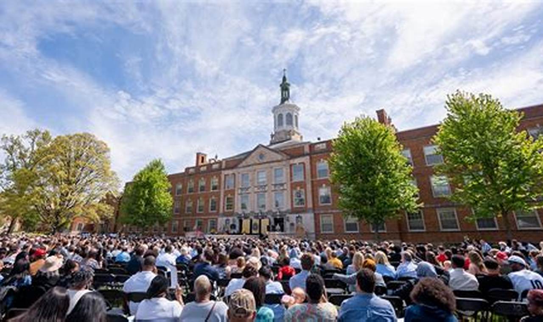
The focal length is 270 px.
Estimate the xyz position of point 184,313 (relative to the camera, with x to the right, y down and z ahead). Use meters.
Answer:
(-1.12, 1.98, 3.43)

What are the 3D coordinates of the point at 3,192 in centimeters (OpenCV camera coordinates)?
(-2823, 333, 2789)

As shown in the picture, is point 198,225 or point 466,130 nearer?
point 466,130

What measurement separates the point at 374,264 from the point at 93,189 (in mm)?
33898

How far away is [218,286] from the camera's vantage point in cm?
708

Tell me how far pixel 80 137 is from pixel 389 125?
36.1 meters

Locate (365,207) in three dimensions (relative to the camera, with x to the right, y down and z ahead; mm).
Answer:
(7818, 3847, 21953)

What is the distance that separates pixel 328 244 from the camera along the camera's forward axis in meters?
15.5

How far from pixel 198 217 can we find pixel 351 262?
117ft

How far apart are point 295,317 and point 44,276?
189 inches

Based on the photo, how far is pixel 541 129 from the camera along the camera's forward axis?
22.3 meters

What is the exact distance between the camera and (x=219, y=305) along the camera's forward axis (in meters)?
3.48

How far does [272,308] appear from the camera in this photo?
4.37m

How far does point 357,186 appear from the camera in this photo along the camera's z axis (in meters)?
22.7

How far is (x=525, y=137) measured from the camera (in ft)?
64.0

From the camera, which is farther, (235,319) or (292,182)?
(292,182)

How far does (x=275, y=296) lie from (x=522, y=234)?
2626 centimetres

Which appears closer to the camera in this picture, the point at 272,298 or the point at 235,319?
the point at 235,319

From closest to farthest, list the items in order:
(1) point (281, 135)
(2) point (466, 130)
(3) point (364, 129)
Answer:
(2) point (466, 130) < (3) point (364, 129) < (1) point (281, 135)

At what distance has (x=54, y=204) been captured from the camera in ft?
92.4

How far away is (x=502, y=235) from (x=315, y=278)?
26878 millimetres

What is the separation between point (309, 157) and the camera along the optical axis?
34.4 meters

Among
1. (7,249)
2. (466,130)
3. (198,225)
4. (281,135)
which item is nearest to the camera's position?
(7,249)
